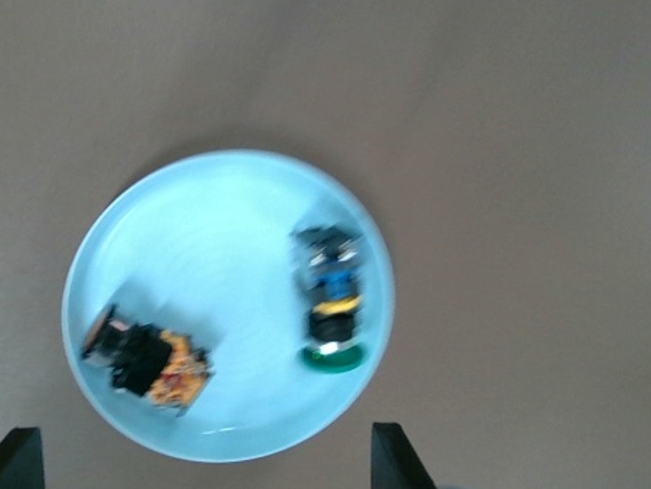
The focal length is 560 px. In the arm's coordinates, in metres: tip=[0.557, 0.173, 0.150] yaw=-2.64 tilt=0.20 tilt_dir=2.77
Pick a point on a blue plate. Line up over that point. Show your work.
Blue plate: pixel (190, 250)
Where the gripper would land: (189, 267)
Offset right in the picture ~ 0.001 m
Offset up in the picture ~ 0.011 m
Picture right, in the arm's axes = (cos(yaw), sin(yaw)) = (cos(-2.64), sin(-2.64)) = (-0.877, -0.481)
Picture up, in the arm's axes = (-sin(yaw), cos(yaw)) = (0.481, -0.877)
Move = offset right * picture right + offset up * picture up = 0.001 * (-0.877, -0.481) + 0.011 * (0.481, -0.877) = (0.004, -0.010) m
Target = tip + move = (0.557, 0.173) + (0.004, -0.010) = (0.561, 0.163) m
Distance to move = sqrt(0.004**2 + (-0.010)**2) = 0.011 m
Lined up to begin with (within 0.02 m)? 0.011 < 0.02, so yes
